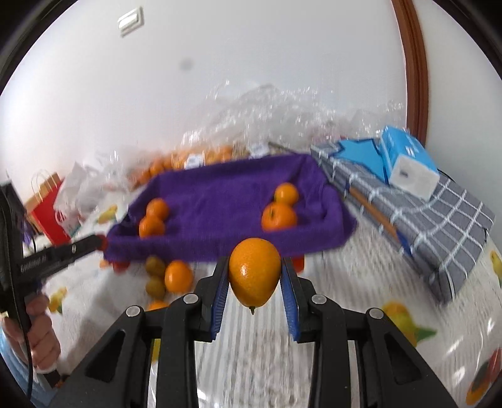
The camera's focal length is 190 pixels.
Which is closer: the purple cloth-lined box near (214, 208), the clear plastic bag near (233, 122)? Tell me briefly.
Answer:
The purple cloth-lined box is in front.
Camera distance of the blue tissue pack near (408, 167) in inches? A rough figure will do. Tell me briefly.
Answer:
I'd estimate 8 inches.
